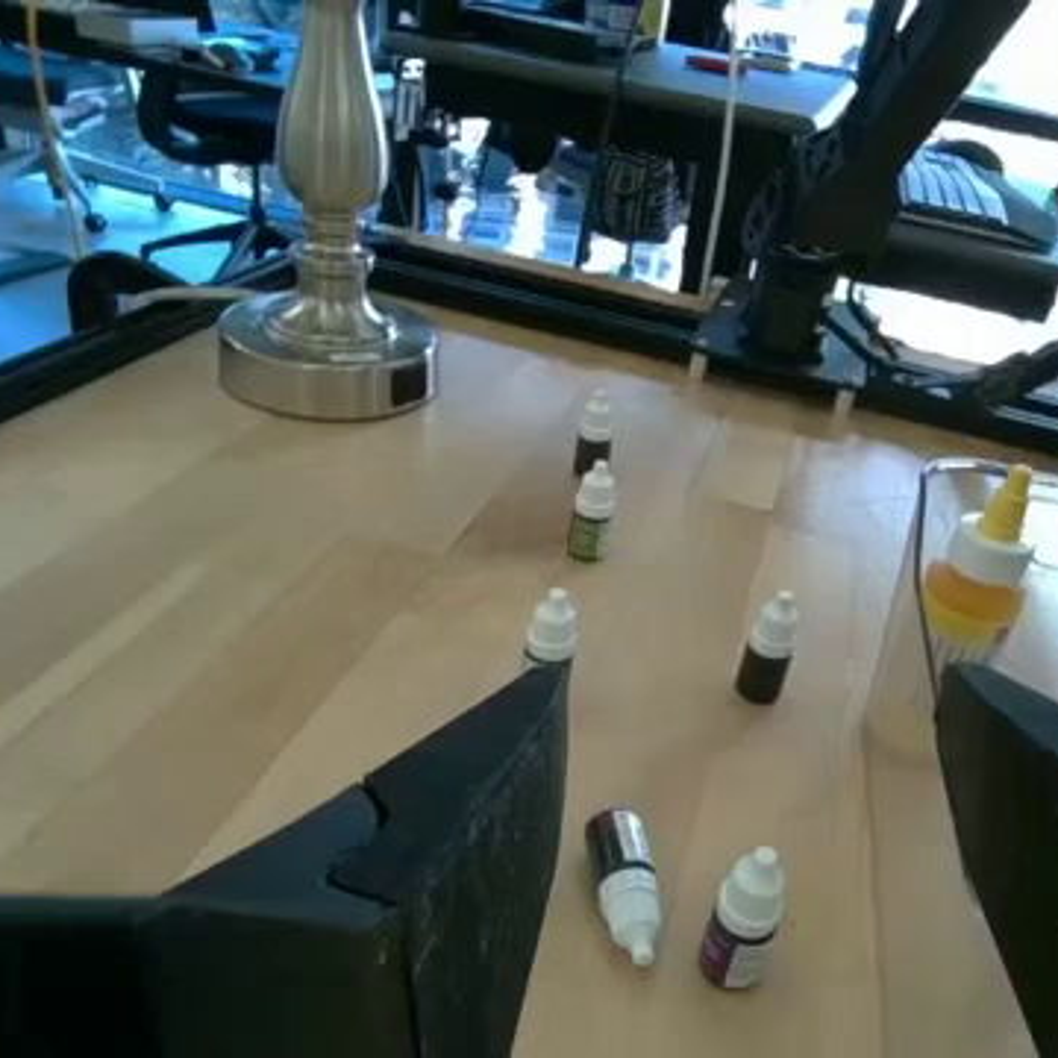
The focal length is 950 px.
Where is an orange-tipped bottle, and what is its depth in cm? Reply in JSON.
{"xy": [974, 577], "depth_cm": 32.7}
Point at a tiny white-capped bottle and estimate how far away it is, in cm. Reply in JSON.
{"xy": [745, 921], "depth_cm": 26.1}
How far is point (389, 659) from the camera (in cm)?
37.2
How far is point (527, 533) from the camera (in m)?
0.471
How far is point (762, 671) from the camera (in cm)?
38.0
